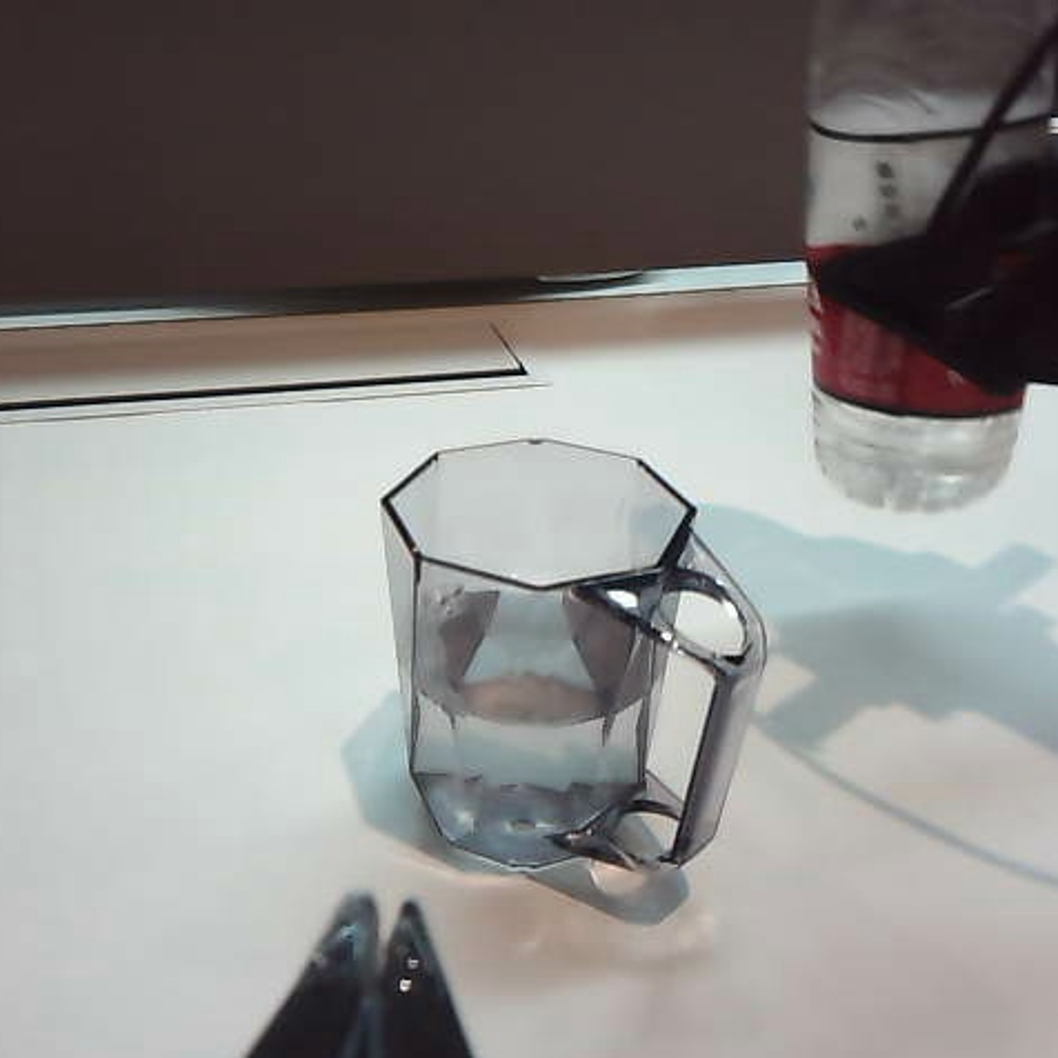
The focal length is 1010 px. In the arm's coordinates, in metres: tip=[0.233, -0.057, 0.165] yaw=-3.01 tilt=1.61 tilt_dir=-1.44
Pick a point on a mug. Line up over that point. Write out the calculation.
Mug: pixel (541, 656)
Going straight down, the gripper lands: below the picture
Offset right in the picture ≈ 0.022 m
Offset up in the picture ≈ 0.146 m
Picture right, in the arm's axes = (cos(yaw), sin(yaw)) = (cos(-3.01), sin(-3.01)) = (-0.991, -0.131)
Picture up, in the arm's axes = (-sin(yaw), cos(yaw)) = (0.131, -0.991)
Move = offset right × picture right + offset up × picture up = 0.022 × (-0.991, -0.131) + 0.146 × (0.131, -0.991) = (-0.003, -0.148) m
Target = tip + move = (0.233, -0.057) + (-0.003, -0.148) = (0.230, -0.205) m
Distance to move = √((-0.003)² + (-0.148)²) = 0.148 m
Lined up already (within 0.02 m)? 0.148 ≥ 0.02, so no
